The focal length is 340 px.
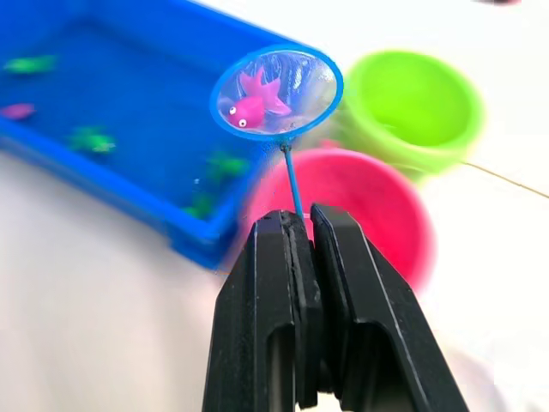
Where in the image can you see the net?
(276, 91)

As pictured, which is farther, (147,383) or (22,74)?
(22,74)

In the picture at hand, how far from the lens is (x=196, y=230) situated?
0.204m

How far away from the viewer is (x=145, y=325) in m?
0.245

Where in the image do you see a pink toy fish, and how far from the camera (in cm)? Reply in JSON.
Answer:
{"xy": [253, 105], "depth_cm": 18.5}

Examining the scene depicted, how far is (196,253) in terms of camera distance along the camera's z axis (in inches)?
10.09

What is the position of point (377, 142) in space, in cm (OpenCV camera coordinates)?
(7.4, -4.4, 24.2)

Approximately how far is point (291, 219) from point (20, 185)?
29.3 cm

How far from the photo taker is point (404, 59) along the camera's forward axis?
28.0 centimetres

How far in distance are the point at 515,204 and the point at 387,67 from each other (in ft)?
0.601

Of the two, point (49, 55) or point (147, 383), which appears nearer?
point (147, 383)

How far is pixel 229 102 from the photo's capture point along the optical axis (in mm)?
188

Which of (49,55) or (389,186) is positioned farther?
(49,55)

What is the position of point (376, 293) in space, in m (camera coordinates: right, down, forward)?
(0.018, 0.016, 0.059)

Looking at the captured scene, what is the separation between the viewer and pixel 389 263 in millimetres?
68

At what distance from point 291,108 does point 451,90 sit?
0.177 m

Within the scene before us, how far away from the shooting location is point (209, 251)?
24.3cm

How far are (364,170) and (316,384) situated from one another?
7.09 inches

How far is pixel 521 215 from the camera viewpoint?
1.029 feet
